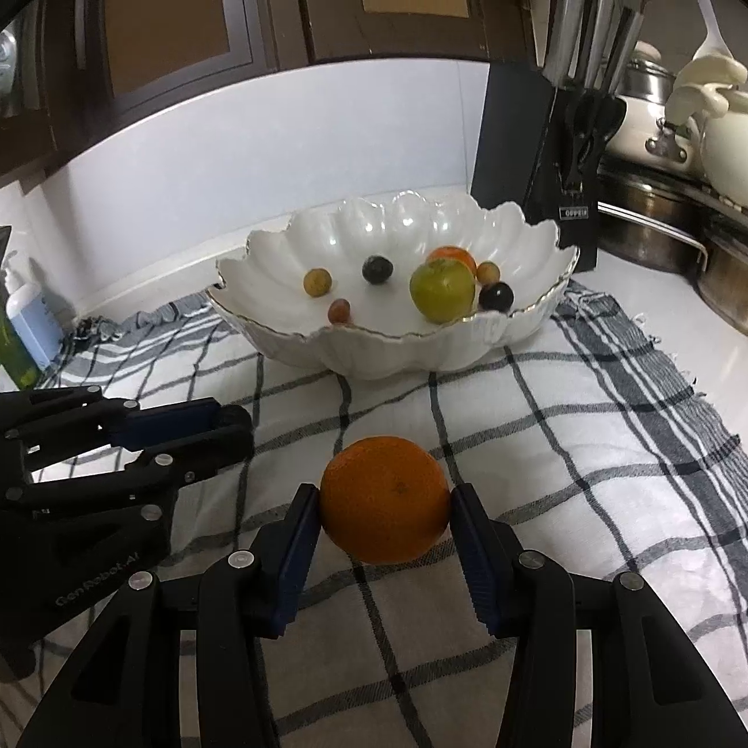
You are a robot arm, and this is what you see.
Which would a lidar pulse from the camera bounce back from sooner: the orange @ (385, 499) or the black knife block @ (522, 130)?
the orange
If a card slides sideways across the lens and the orange @ (385, 499) is still visible after the black knife block @ (522, 130) is hidden, which side did the card come from, left or right?
right
Suppose you skip the black knife block @ (522, 130) except when it is farther from the camera than the orange @ (385, 499). Do you skip the black knife block @ (522, 130)?
no
Suppose the image were accidentally flipped horizontally. Would the orange @ (385, 499) then show up to the right or left of the black knife block @ (522, 130)?
right
To crop the black knife block @ (522, 130) out of the photo while keeping the orange @ (385, 499), which edge should you trim from: bottom or top?
top
